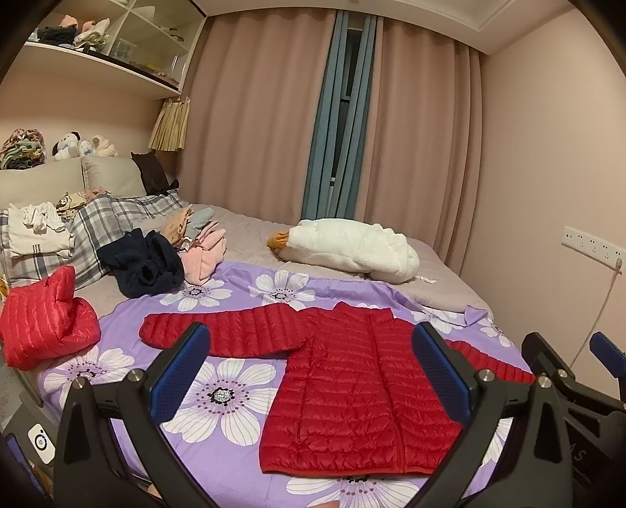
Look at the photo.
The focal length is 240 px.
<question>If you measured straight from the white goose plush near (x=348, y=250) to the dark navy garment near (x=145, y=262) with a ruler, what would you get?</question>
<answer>701mm</answer>
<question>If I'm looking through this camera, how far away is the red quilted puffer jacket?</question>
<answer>425mm</answer>
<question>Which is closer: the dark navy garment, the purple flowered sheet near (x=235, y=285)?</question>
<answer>the dark navy garment</answer>
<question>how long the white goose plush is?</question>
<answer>561mm</answer>
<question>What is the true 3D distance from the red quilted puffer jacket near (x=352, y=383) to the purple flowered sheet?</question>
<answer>543mm</answer>
